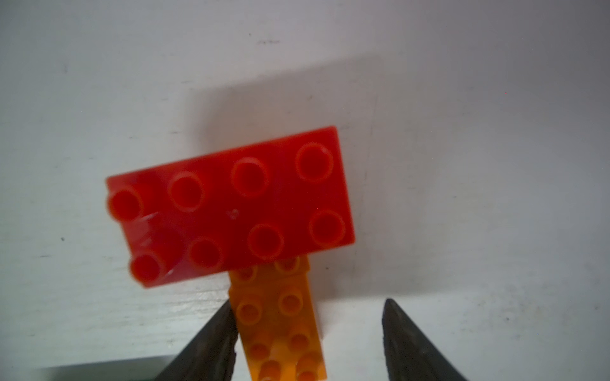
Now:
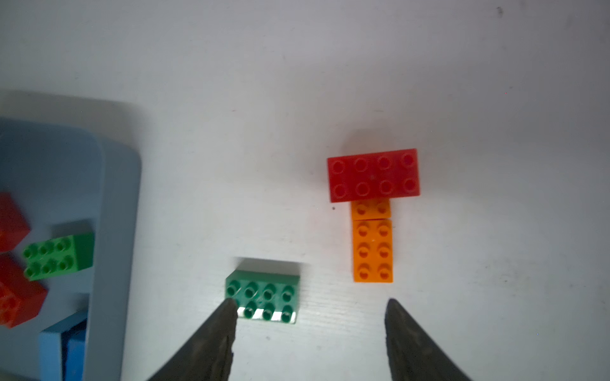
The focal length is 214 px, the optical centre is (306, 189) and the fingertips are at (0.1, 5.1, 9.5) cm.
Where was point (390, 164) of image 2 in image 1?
[268, 179]
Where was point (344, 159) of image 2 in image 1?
[140, 182]
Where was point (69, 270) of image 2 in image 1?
out of view
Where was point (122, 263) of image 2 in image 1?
out of view
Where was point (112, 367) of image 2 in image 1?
out of view
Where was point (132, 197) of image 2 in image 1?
out of view
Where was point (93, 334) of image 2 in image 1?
out of view
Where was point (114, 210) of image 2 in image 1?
out of view
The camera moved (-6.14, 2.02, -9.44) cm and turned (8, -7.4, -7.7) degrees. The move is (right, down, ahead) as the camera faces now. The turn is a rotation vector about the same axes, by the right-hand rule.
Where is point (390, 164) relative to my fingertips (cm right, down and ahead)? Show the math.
Same point in image 1: (268, 179)
Lens distortion: small
Corrected for the turn = (268, 179) rotated by (-8, 7.4, 7.7) degrees = (296, 206)
Disparity in x = 296 − 390 = -94 px
Pixels from centre = 296 − 306 = -10 px
Depth = (focal length × move right − pixels from centre × move ahead) ÷ disparity = (214 × (-6.14) − (-10) × (-9.44)) ÷ (-94) = (-1313.96 − 94.4) ÷ (-94) = -1408.36 ÷ (-94) = 15.0 cm
Right of the camera ≈ 5.9 cm
Down from the camera ≈ -1.6 cm
From the fingertips = (right, down, depth) − fingertips = (5.9, -1.6, 15.0) − (0.1, 5.1, 9.5) = (5.8, -6.7, 5.5) cm
Between the fingers? no
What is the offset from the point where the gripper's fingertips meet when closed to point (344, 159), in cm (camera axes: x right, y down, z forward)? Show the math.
Same point in image 1: (140, 182)
Lens distortion: small
Corrected for the turn = (140, 182) rotated by (-8, 7.4, 7.7) degrees = (181, 193)
Disparity in x = 181 − 344 = -163 px
Pixels from centre = 181 − 306 = -125 px
Depth = (focal length × move right − pixels from centre × move ahead) ÷ disparity = (214 × (-6.14) − (-125) × (-9.44)) ÷ (-163) = (-1313.96 − 1180) ÷ (-163) = -2493.96 ÷ (-163) = 15.3 cm
Right of the camera = (x − centre x) × depth ÷ focal length = (344 − 306) × 15.3 ÷ 214 = 2.7 cm
Down from the camera = (y − centre y) × depth ÷ focal length = (159 − 189) × 15.3 ÷ 214 = -2.1 cm
From the fingertips = (right, down, depth) − fingertips = (2.7, -2.1, 15.3) − (0.1, 5.1, 9.5) = (2.6, -7.2, 5.8) cm
Between the fingers? no
